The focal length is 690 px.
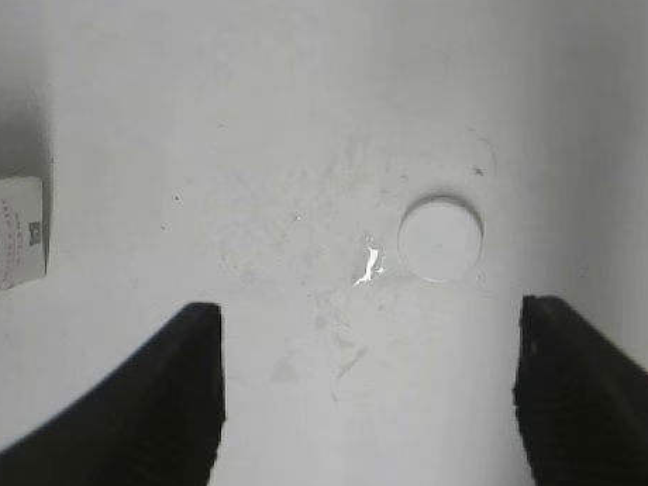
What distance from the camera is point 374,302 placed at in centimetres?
33.7

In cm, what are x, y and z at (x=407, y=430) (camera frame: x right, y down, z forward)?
(4.2, 9.3, 34.9)

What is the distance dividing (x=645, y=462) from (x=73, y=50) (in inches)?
12.75

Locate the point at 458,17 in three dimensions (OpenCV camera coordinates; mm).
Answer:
(59, -99, 297)

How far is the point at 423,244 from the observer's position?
32.2cm

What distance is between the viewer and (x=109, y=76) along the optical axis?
33.4 cm

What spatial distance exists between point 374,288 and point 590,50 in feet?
0.483

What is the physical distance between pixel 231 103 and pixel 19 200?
0.343ft

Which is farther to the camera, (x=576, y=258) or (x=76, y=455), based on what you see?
(x=576, y=258)

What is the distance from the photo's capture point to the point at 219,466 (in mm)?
373

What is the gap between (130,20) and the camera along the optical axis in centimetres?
32.6

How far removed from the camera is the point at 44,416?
0.384 metres

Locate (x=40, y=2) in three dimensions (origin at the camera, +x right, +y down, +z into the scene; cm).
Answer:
(-13.2, -11.3, 33.2)

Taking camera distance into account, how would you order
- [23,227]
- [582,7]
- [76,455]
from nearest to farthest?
[76,455] → [582,7] → [23,227]

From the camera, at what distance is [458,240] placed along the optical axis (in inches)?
12.53

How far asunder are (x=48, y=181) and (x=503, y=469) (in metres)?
0.265

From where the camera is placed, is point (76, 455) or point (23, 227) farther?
point (23, 227)

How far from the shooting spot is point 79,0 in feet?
1.077

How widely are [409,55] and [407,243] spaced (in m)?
0.086

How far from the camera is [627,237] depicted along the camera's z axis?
1.008ft

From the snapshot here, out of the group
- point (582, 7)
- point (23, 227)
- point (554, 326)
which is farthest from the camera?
point (23, 227)

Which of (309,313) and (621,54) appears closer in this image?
(621,54)

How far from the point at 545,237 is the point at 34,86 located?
9.97 inches
